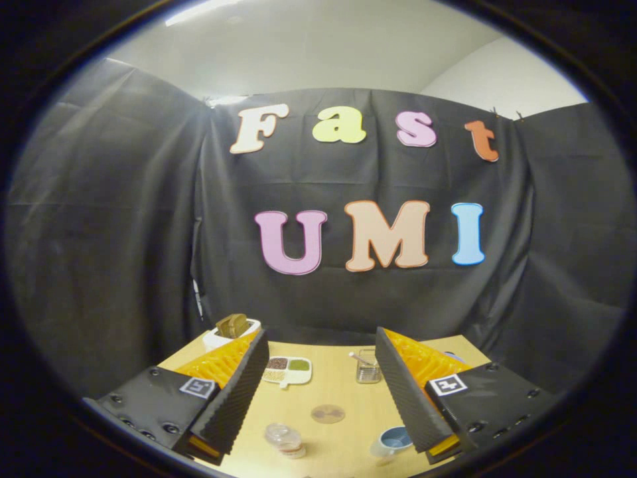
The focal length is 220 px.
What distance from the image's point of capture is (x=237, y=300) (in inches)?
32.28

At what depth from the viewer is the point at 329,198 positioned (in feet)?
2.549

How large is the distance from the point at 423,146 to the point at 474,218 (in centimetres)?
39.7

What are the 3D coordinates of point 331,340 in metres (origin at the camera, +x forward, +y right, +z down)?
(0.780, 0.048, 0.466)

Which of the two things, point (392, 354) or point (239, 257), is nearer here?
point (392, 354)

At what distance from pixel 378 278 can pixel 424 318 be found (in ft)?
0.911

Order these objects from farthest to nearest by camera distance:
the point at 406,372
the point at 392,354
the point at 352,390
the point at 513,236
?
the point at 513,236 > the point at 352,390 > the point at 392,354 > the point at 406,372

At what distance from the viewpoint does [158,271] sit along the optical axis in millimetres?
676

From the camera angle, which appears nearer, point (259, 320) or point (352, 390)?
point (352, 390)

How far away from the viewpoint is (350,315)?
0.768m

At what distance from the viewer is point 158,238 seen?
688 mm

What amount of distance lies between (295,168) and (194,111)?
68.4 centimetres

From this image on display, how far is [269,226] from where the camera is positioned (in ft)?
2.637

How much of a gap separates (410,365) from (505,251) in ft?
3.179

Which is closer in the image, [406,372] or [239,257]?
[406,372]

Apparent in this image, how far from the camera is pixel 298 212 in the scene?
79.1cm

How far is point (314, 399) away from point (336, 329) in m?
0.383

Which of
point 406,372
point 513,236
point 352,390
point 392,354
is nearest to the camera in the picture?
point 406,372

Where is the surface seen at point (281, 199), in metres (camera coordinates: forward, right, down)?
(0.799, -0.139, -0.171)

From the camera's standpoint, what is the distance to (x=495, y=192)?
707mm

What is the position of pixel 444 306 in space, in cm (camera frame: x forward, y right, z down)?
(71.8, 49.6, 30.2)

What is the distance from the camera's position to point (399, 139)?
0.761 metres

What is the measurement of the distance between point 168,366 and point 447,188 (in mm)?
1234
